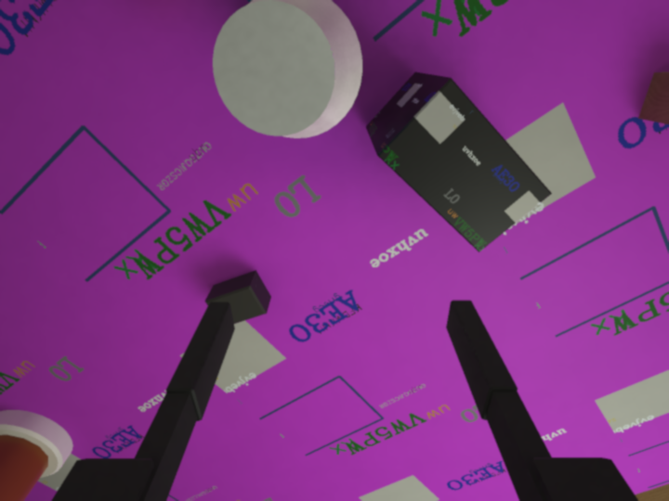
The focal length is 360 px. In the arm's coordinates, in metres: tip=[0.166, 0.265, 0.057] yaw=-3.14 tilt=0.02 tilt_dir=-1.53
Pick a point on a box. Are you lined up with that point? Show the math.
Box: at (454, 159)
Spot straight below the gripper: (338, 183)
Gap right in the image ≈ 0.055 m
Gap up in the image ≈ 0.038 m
Image right, in the arm's axes = (cos(yaw), sin(yaw)) = (cos(-3.14), sin(-3.14)) = (-1.000, -0.002)
Image up, in the arm's axes = (-sin(yaw), cos(yaw)) = (0.002, -1.000)
Move = gap right × image right + gap up × image up = 0.055 × (-1.000, -0.002) + 0.038 × (0.002, -1.000) = (-0.055, -0.038) m
New position = tip + move = (0.166, 0.265) + (-0.055, -0.038) = (0.111, 0.227) m
Distance to move = √((-0.055)² + (-0.038)²) = 0.067 m
Lined up (within 0.02 m)? 0.067 ≥ 0.02, so no
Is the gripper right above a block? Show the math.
Block: at (242, 296)
Spot straight below the gripper: (338, 183)
Gap right in the image ≈ -0.075 m
Gap up in the image ≈ -0.081 m
Image right, in the arm's axes = (cos(yaw), sin(yaw)) = (cos(-3.14), sin(-3.14)) = (-1.000, -0.002)
Image up, in the arm's axes = (-sin(yaw), cos(yaw)) = (0.002, -1.000)
Move = gap right × image right + gap up × image up = -0.075 × (-1.000, -0.002) + (-0.081) × (0.002, -1.000) = (0.075, 0.081) m
New position = tip + move = (0.166, 0.265) + (0.075, 0.081) = (0.241, 0.346) m
Distance to move = √(0.075² + 0.081²) = 0.110 m
Lined up (within 0.02 m)? 0.110 ≥ 0.02, so no
